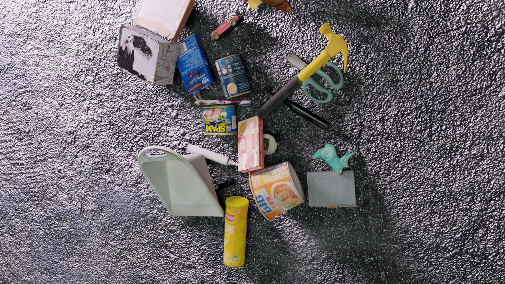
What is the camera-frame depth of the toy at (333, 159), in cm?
99.2
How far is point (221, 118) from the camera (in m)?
1.03
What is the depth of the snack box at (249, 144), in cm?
101.9
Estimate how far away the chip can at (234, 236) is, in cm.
112.2
